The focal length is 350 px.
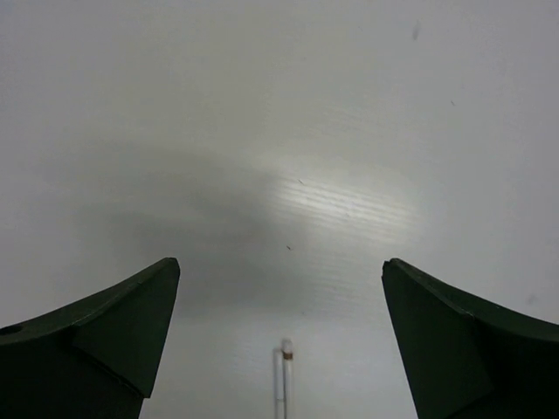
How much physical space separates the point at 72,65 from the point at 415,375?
0.30 metres

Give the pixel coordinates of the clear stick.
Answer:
[281,384]

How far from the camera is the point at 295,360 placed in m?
0.28

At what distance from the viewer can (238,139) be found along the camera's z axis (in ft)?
0.89

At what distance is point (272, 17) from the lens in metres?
0.27

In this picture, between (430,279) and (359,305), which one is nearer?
(430,279)

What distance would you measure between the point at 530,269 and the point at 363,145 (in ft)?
0.59

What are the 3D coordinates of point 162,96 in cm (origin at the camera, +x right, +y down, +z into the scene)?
(-9.6, -9.1, 26.4)

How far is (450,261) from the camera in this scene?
28.7 centimetres

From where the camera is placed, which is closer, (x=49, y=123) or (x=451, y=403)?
(x=451, y=403)

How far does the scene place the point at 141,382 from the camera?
109 mm

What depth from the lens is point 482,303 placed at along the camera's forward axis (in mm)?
92

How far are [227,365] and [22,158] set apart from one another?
0.745ft

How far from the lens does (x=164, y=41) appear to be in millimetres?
262

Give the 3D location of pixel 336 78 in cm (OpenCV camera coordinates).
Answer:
(4.0, -10.8, 27.2)

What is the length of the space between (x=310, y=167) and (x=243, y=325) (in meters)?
0.14

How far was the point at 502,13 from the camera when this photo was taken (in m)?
0.28
